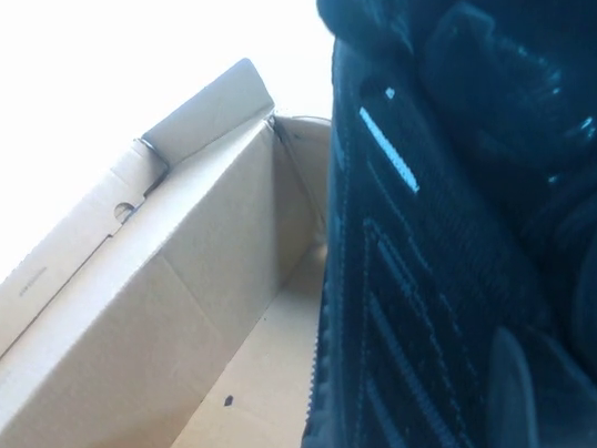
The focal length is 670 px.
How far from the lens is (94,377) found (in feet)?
1.280

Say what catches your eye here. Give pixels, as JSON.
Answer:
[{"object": "shoe", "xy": [437, 286]}]

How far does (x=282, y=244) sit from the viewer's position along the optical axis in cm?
51.0

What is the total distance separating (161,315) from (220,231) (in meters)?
0.069

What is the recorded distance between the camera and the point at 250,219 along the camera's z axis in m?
0.473

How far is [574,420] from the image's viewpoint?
0.077 meters

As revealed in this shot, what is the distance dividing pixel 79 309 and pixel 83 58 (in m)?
0.245

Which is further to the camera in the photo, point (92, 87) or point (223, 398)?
point (92, 87)

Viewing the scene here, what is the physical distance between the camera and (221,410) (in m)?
0.448

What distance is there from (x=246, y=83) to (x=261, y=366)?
0.657 ft

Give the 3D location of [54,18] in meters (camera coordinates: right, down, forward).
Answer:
(-0.195, -0.165, 0.547)

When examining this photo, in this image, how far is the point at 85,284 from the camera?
49.6cm

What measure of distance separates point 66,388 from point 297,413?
0.145m

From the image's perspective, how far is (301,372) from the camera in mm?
458

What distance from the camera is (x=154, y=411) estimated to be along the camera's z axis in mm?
423

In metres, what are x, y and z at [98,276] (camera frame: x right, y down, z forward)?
(-0.142, 0.037, 0.479)

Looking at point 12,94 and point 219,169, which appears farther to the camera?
point 12,94

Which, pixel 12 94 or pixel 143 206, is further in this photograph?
pixel 143 206
